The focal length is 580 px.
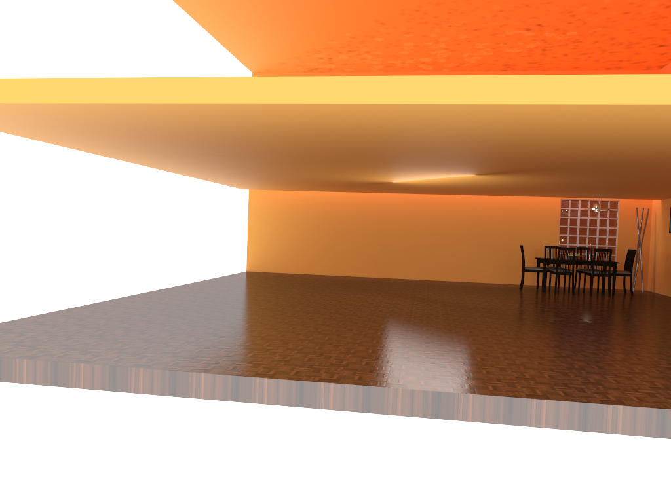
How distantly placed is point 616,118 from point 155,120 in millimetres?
3185

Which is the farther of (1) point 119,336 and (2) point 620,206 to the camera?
(2) point 620,206

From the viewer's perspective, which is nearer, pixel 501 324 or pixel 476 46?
pixel 501 324

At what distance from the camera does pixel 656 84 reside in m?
3.25

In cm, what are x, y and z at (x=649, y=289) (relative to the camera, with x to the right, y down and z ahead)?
(597, 72, 1107)

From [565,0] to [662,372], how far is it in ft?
18.8

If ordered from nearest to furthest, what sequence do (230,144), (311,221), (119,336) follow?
(119,336) < (230,144) < (311,221)

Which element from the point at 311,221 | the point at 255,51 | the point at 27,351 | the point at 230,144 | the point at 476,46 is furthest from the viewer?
the point at 311,221

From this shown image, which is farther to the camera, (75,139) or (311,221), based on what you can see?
(311,221)

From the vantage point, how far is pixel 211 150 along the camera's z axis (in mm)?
5912

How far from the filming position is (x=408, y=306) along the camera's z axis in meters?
7.44

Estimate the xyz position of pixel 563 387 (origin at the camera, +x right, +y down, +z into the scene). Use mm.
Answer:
(1447, 864, 3693)

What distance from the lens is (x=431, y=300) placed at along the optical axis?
8.27 metres

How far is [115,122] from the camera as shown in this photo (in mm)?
4455

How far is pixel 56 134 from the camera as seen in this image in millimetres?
5209

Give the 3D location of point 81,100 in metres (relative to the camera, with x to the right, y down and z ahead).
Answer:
(-1.66, -0.99, 3.80)

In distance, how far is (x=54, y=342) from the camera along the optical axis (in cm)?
451

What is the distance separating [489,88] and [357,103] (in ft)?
2.56

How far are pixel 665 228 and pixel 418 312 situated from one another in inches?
242

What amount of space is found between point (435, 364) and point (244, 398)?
141 centimetres

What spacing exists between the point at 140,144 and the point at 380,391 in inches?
141

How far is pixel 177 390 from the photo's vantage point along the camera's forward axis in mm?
3755

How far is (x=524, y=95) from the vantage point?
3.36 meters
